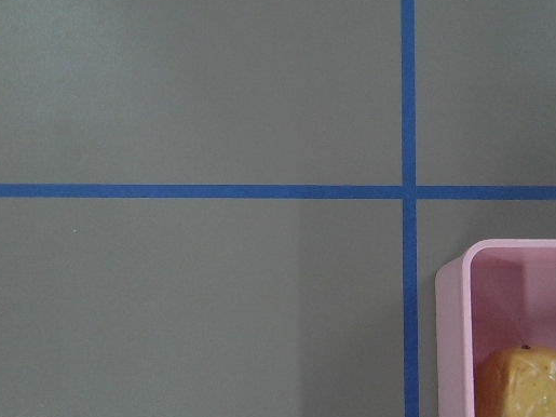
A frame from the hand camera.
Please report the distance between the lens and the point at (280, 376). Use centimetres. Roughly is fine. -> Estimated at 36cm.
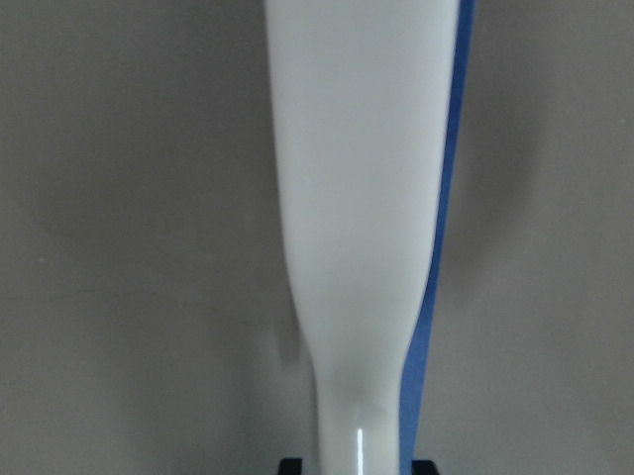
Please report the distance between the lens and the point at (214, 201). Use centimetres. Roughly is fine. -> Estimated at 16cm.
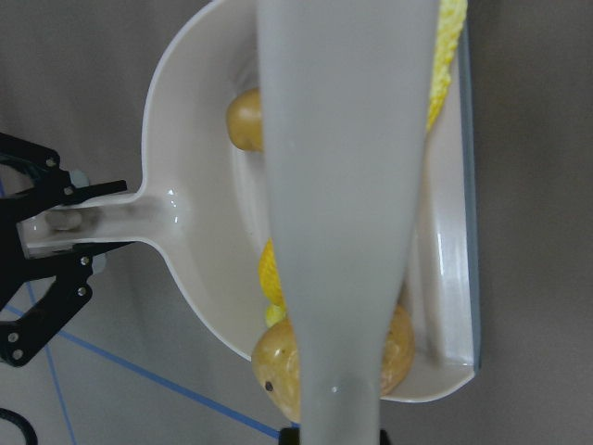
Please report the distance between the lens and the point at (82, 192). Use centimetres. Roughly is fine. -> Estimated at 28cm.
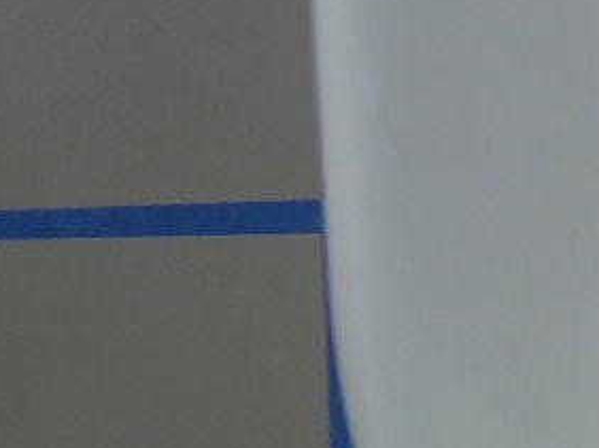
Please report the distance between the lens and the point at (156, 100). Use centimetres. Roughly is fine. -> Estimated at 31cm.
